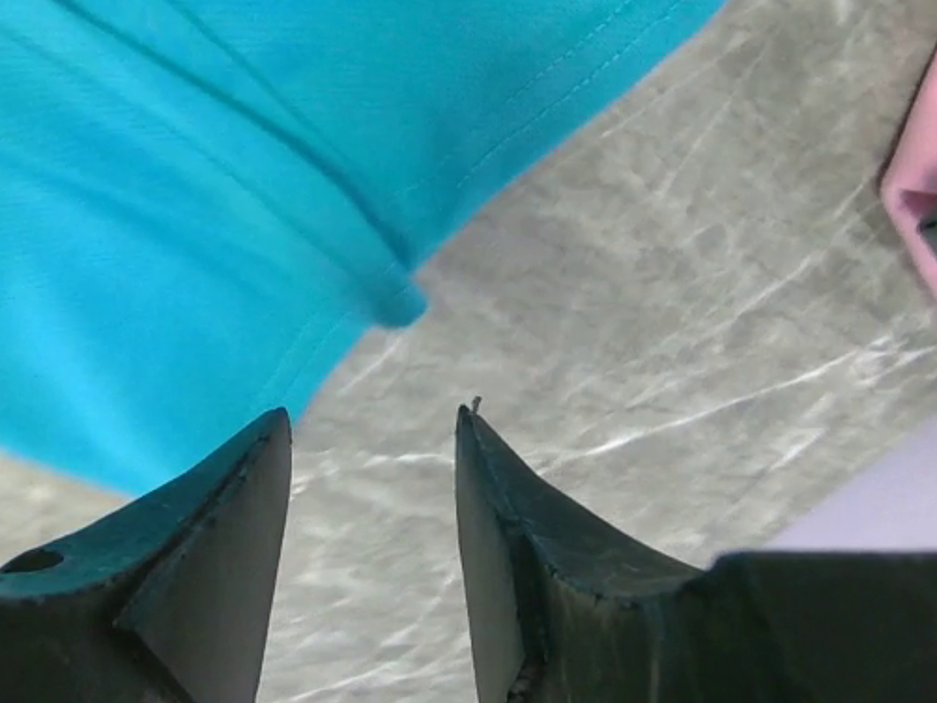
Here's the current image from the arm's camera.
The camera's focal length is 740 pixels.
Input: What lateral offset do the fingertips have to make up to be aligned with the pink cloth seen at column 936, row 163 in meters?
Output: right 0.172
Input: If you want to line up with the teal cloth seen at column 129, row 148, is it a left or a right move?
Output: left
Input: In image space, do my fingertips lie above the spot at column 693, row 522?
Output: yes
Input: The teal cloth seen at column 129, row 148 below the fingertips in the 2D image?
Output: no
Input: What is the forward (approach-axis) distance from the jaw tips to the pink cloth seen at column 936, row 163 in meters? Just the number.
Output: 0.106
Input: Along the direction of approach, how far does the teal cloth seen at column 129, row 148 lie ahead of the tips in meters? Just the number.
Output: 0.064
